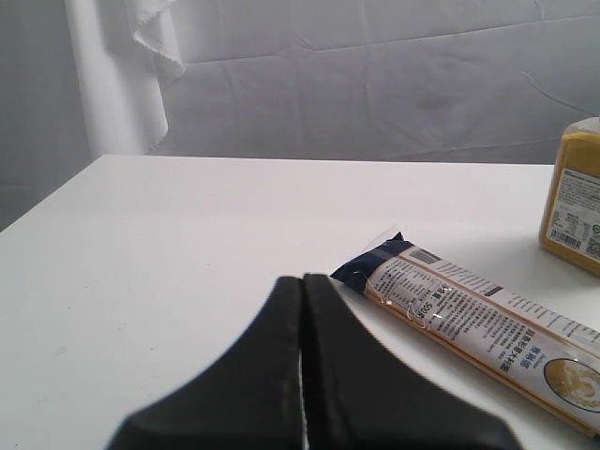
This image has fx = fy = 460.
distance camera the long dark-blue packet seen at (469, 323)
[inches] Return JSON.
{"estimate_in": 12.9}
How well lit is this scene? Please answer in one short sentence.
The scene is brightly and fairly evenly lit.
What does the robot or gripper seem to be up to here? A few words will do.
Possibly picking up packaged items from a table
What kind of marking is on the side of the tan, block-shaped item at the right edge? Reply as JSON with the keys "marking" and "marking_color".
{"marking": "printed label with small text", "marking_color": "dark"}
